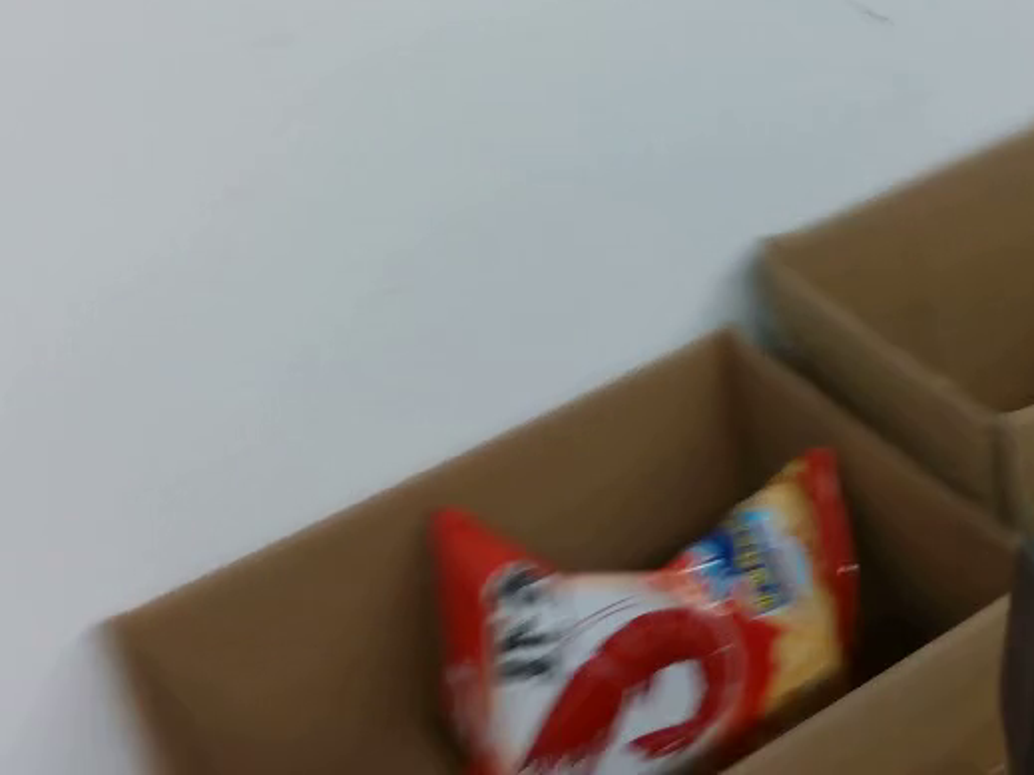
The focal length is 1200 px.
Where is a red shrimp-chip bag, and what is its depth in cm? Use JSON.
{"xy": [618, 674], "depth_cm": 45.7}
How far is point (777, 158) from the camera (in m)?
0.575
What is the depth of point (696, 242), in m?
0.566
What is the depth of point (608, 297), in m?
0.552
